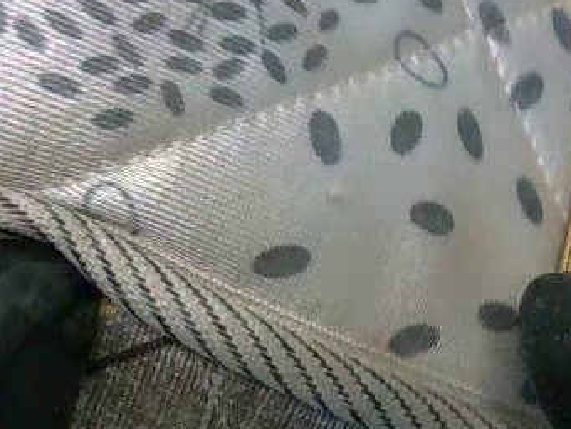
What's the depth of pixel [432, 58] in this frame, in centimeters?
approx. 11.8 cm
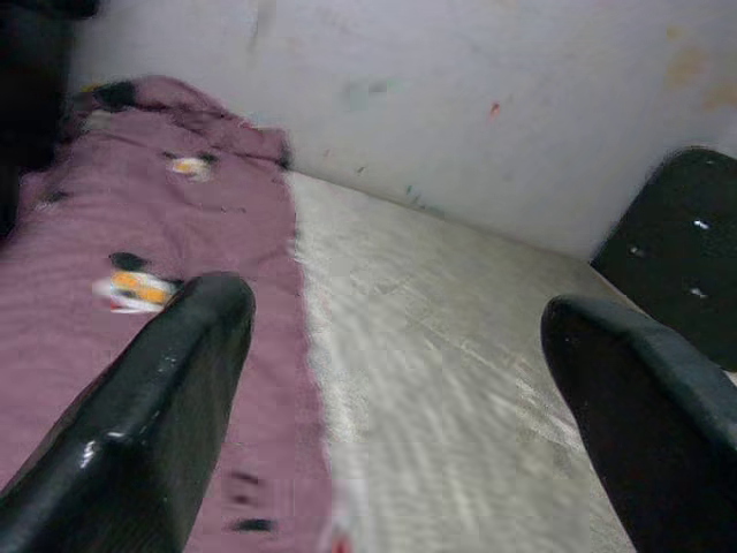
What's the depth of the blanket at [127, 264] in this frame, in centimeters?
approx. 69.4 cm
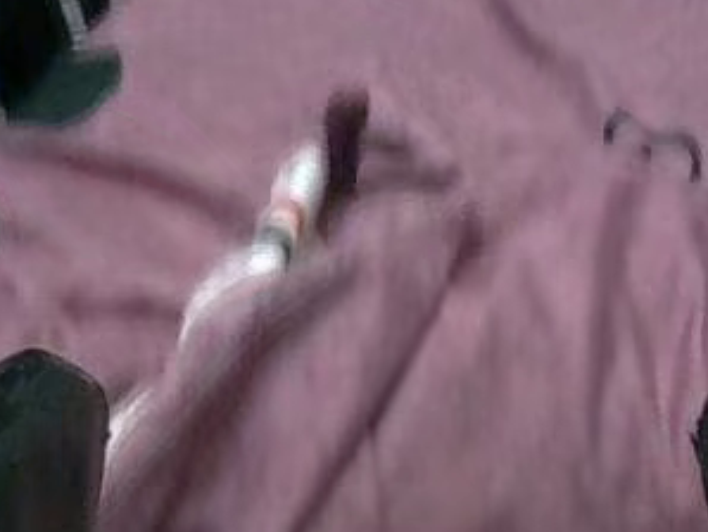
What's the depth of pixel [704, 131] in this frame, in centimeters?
approx. 38.5 cm
